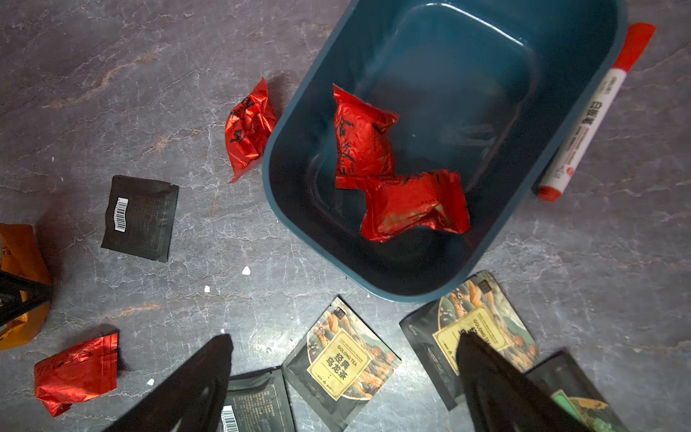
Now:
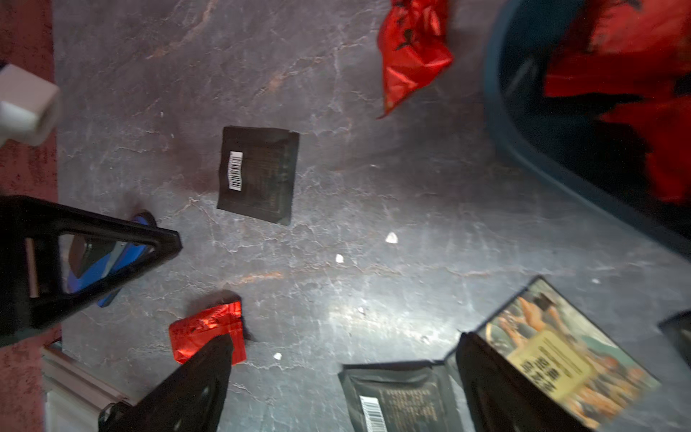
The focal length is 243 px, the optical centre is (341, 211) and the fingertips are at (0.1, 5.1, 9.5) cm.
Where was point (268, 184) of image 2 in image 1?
[149, 227]
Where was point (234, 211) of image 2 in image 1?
[118, 250]
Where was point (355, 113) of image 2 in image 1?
[222, 175]
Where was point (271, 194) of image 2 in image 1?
[152, 236]
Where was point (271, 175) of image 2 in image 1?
[152, 219]
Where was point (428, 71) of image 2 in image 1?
[247, 159]
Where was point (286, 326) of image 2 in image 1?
[160, 352]
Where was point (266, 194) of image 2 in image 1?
[147, 236]
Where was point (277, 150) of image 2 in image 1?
[158, 199]
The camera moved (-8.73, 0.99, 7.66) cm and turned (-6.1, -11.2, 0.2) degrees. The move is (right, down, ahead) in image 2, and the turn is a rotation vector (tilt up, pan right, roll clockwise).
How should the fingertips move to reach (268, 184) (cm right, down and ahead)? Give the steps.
In image 1: (149, 227)
Lens distortion: small
With the camera's turn undone = (149, 227) rotated by (6.1, 11.2, -0.2) degrees = (217, 201)
Shift in x = 217 − 268 = -51 px
Pixels from centre = 217 − 341 = -124 px
Depth = (focal length × move right − pixels from centre × move ahead) / shift = (243 × (-8.73) − (-124) × 7.66) / (-51) = (-2121.39 − (-949.84)) / (-51) = -1171.55 / (-51) = 23.0 cm
Right of the camera ≈ -6.8 cm
Down from the camera ≈ -2.3 cm
Offset = (right, down, depth) − fingertips = (-6.8, -2.3, 23.0) − (0.1, 5.1, 9.5) = (-6.9, -7.4, 13.5) cm
If I closed now, would that point be between the fingertips? no
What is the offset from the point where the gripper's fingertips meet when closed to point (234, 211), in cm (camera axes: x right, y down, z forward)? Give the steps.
In image 1: (118, 250)
Lens distortion: small
With the camera's turn undone = (118, 250) rotated by (6.1, 11.2, -0.2) degrees = (195, 221)
Shift in x = 195 − 234 = -39 px
Pixels from centre = 195 − 341 = -146 px
Depth = (focal length × move right − pixels from centre × move ahead) / shift = (243 × (-8.73) − (-146) × 7.66) / (-39) = (-2121.39 − (-1118.36)) / (-39) = -1003.03 / (-39) = 25.7 cm
Right of the camera = (x − centre x) × depth / focal length = (234 − 341) × 25.7 / 243 = -11.3 cm
Down from the camera = (y − centre y) × depth / focal length = (211 − 211) × 25.7 / 243 = 0.0 cm
Offset = (right, down, depth) − fingertips = (-11.3, 0.0, 25.7) − (0.1, 5.1, 9.5) = (-11.4, -5.1, 16.2) cm
If I closed now, would that point be between the fingertips? no
